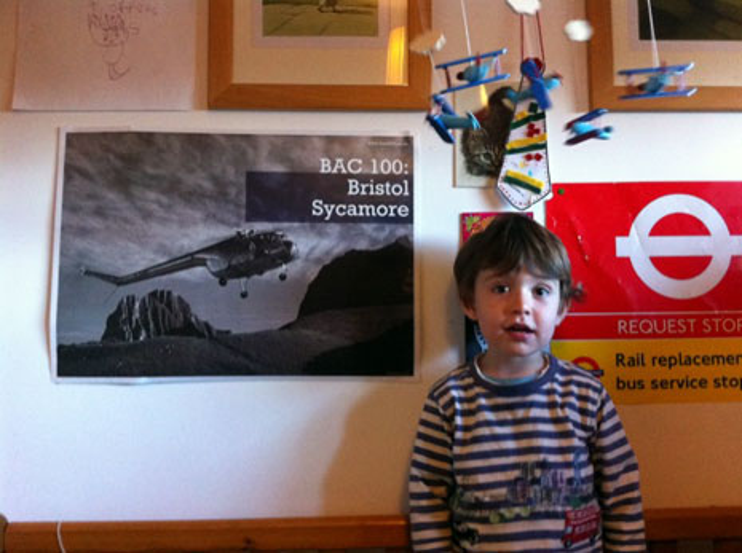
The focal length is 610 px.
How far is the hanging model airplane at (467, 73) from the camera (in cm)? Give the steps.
Edge pixels: (435, 68), (506, 51)
Actual size ~ 8.9 cm
Size in the image = sqrt((506 - 435)**2 + (68 - 51)**2) = 73 px
Distance = focal length * actual size / size in the image = 610 * 8.9 / 73 = 74.4 cm
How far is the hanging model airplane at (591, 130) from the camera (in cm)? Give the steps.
Edge pixels: (565, 139), (613, 131)
Actual size ~ 6.3 cm
Size in the image = sqrt((613 - 565)**2 + (139 - 131)**2) = 49 px
Distance = focal length * actual size / size in the image = 610 * 6.3 / 49 = 78.4 cm
